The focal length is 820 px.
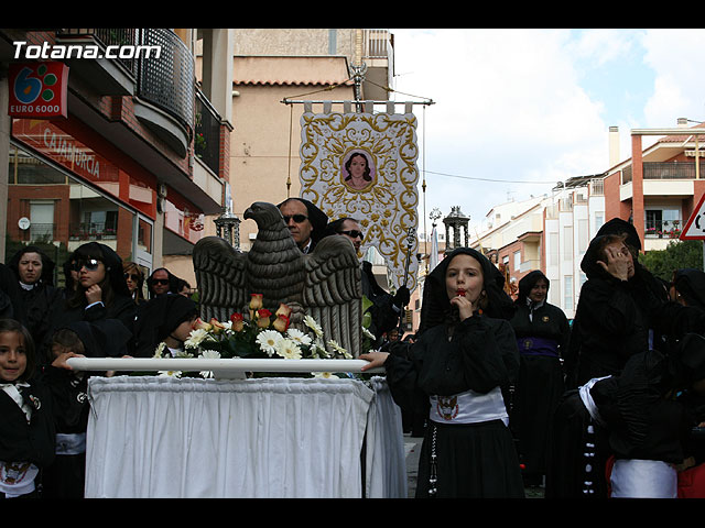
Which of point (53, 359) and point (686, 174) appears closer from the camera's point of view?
point (53, 359)

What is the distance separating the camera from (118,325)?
4.65 metres

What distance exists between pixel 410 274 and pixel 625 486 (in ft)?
18.3

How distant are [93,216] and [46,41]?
3666 mm

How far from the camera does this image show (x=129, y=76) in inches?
454

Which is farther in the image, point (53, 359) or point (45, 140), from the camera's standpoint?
point (45, 140)

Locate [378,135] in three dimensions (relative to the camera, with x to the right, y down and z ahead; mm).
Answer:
(310, -1536, 9859)

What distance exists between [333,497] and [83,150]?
10.1m

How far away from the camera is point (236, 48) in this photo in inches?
1281

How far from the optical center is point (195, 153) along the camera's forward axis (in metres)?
17.2

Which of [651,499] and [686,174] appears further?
[686,174]

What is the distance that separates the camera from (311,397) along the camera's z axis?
3150 mm

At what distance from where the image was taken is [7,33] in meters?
8.22

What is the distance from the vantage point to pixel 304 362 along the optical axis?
9.76 ft

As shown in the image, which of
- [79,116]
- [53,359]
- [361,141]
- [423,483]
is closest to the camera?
[423,483]

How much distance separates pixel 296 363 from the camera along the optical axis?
297 cm

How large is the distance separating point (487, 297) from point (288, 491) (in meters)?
1.32

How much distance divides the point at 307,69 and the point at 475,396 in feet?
86.1

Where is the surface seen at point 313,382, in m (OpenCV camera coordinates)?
(-0.15, 0.45, 3.14)

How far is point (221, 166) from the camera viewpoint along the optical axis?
1973 cm

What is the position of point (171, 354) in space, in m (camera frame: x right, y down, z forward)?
(-0.99, 0.49, 4.48)

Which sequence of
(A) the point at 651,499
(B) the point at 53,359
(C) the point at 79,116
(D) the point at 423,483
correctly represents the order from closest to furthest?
(A) the point at 651,499 → (D) the point at 423,483 → (B) the point at 53,359 → (C) the point at 79,116

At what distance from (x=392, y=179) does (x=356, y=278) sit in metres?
5.72
